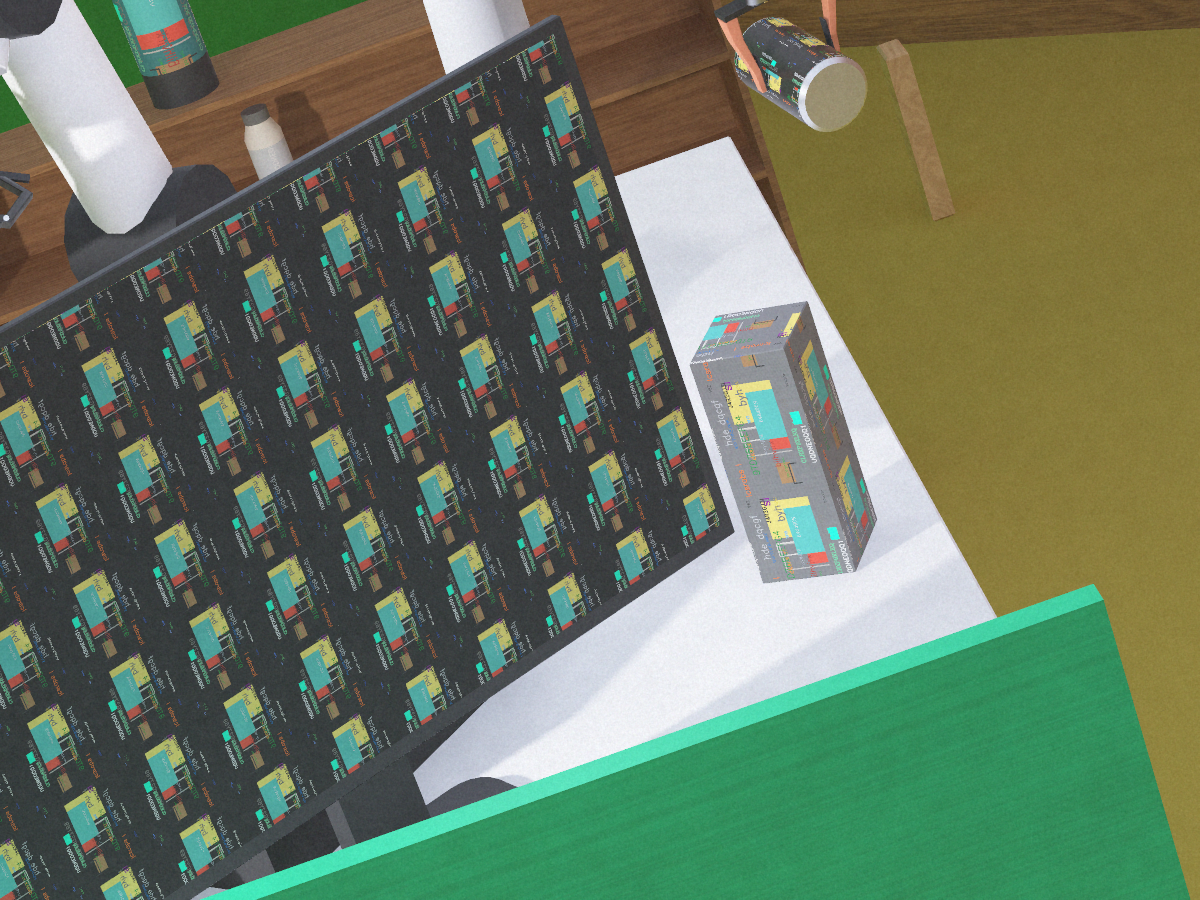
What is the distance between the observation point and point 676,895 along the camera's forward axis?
1884mm

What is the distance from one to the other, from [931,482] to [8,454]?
220.2cm

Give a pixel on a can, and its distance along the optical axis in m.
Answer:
(804,74), 2.912 m

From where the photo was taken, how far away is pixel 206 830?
2.143 meters

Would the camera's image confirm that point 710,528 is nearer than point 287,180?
No

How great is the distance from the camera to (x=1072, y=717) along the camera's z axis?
1.875m

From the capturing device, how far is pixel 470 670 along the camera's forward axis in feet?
7.349

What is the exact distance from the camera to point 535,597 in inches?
89.00

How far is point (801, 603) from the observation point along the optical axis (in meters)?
2.453

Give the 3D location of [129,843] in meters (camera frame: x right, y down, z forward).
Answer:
(-0.284, 0.237, 2.112)

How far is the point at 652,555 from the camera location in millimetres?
2312

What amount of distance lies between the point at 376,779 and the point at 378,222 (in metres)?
0.358

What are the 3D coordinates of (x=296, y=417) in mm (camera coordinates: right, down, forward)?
(-185, -20, 2129)

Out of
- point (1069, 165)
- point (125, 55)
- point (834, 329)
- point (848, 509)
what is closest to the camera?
point (848, 509)

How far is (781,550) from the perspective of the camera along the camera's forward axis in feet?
8.124

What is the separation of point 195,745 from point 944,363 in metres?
2.356

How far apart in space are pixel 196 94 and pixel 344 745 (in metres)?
1.712

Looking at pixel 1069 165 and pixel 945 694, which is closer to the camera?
pixel 945 694
